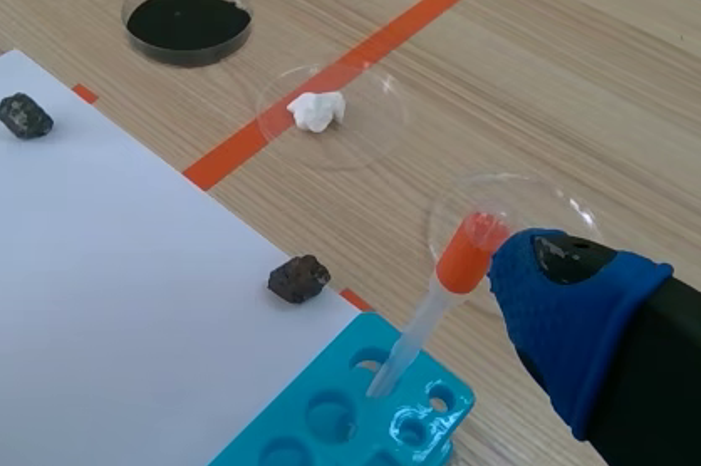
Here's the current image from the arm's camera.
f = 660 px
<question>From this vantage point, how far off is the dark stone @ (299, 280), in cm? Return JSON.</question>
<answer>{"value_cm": 31.3}</answer>
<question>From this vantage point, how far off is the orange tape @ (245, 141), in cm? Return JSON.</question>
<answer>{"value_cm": 39.0}</answer>
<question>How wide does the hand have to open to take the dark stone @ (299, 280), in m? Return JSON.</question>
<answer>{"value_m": 0.025}</answer>
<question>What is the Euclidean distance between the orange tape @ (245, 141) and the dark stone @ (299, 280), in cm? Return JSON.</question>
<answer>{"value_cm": 11.3}</answer>
